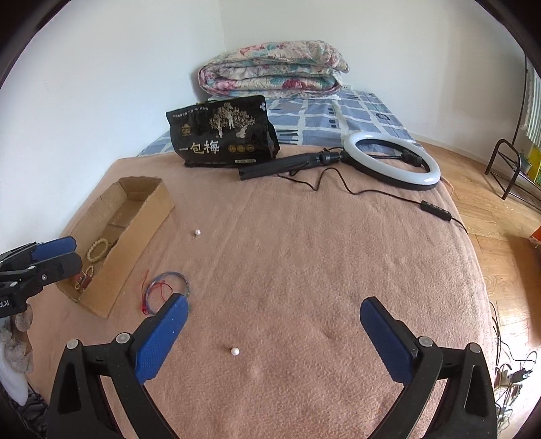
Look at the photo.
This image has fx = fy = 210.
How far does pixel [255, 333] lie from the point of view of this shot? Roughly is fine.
21 cm, roughly.
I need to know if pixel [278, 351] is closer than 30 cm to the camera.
yep
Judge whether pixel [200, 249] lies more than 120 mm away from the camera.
yep
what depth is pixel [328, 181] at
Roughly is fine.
Somewhere near 37 cm.
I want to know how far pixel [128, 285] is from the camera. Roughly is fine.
I'd say 26 cm.
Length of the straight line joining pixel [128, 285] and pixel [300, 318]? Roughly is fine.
roughly 26 cm
